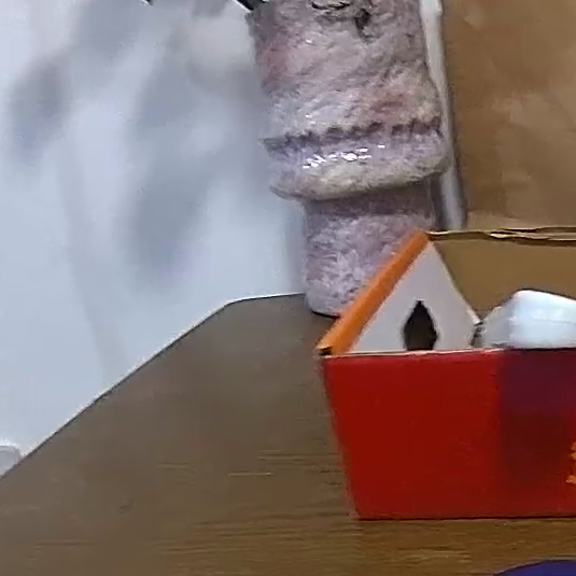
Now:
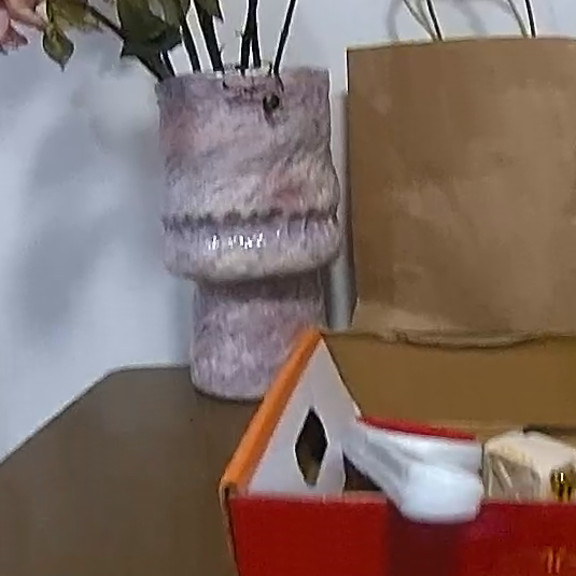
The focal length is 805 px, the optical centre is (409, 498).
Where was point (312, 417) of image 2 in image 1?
[421, 308]
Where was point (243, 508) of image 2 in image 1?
[340, 369]
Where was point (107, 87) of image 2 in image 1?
[201, 30]
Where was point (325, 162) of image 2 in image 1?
[424, 76]
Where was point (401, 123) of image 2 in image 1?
[495, 34]
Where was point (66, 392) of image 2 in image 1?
[183, 331]
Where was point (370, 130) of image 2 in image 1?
[466, 45]
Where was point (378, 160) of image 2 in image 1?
[477, 73]
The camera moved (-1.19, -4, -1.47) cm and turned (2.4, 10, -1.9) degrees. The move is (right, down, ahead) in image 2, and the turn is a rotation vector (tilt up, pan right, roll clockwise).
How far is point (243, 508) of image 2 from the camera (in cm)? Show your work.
Same point in image 1: (340, 369)
Lens distortion: small
Without the rotation = (340, 369) rotated by (-2.4, -10, 1.9) degrees = (200, 395)
Disparity in y = 395 − 508 = -113 px
Pixels from centre = 395 − 498 = -103 px
Depth = (focal length × move down − pixels from centre × move ahead) / disparity = (805 × (-4) − (-103) × (-1.47)) / (-113) = (-3220 − 151.41) / (-113) = -3371.41 / (-113) = 29.8 cm
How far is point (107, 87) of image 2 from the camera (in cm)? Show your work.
Same point in image 1: (201, 30)
Lens distortion: too large to triangulate
Estimated depth ≈ 60.0 cm
